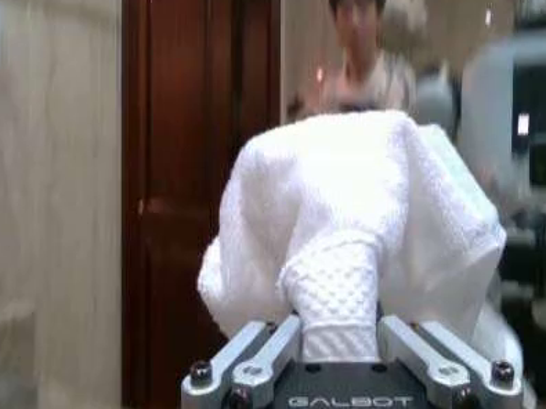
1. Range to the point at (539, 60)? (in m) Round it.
The depth is 0.73 meters.
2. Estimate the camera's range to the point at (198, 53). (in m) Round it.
1.98 meters or so.
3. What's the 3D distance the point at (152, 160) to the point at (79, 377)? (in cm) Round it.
Close to 107 centimeters.
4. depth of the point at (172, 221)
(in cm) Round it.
Roughly 208 centimeters from the viewpoint.
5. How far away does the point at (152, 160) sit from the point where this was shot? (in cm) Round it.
Estimated at 215 centimeters.
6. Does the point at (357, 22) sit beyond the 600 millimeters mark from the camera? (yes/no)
yes
